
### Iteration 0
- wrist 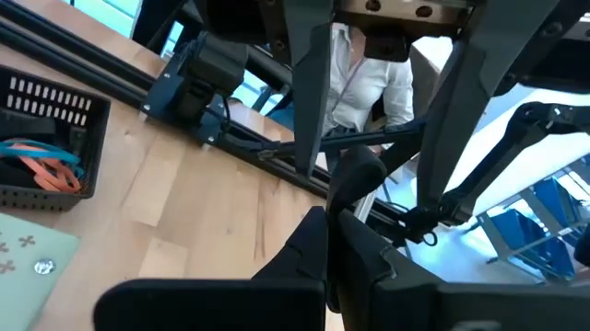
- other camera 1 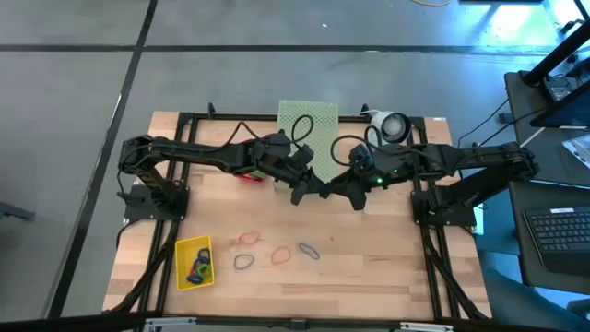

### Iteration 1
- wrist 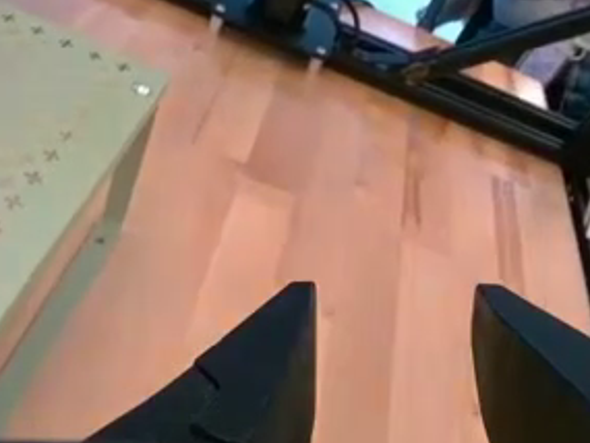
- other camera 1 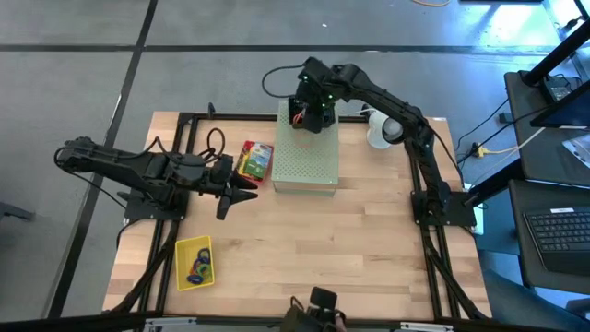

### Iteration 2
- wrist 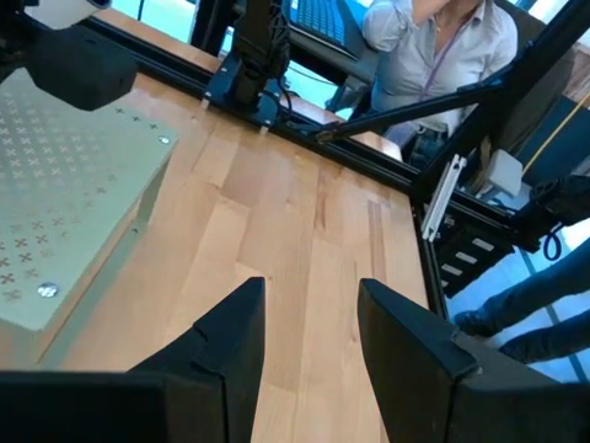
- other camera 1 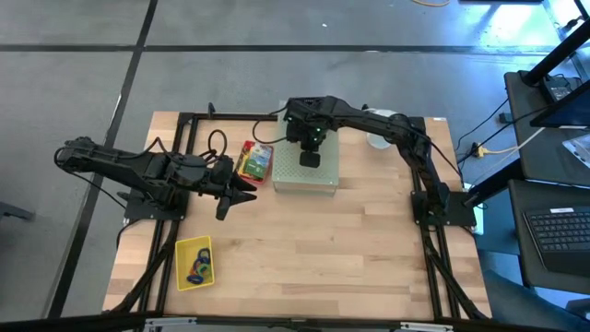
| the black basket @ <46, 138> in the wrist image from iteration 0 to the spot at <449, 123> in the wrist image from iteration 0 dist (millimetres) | 407 |
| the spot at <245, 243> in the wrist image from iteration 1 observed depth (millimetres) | 499 |
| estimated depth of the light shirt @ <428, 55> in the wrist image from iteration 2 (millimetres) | 1116 |
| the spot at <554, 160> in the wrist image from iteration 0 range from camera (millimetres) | 2758 |
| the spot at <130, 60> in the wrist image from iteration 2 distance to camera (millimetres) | 245 |
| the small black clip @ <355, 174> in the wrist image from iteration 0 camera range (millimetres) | 95 |
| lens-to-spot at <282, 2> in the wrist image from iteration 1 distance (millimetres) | 663 |
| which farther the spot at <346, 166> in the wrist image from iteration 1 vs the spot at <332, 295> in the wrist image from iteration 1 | spot at <346, 166> in the wrist image from iteration 1 |
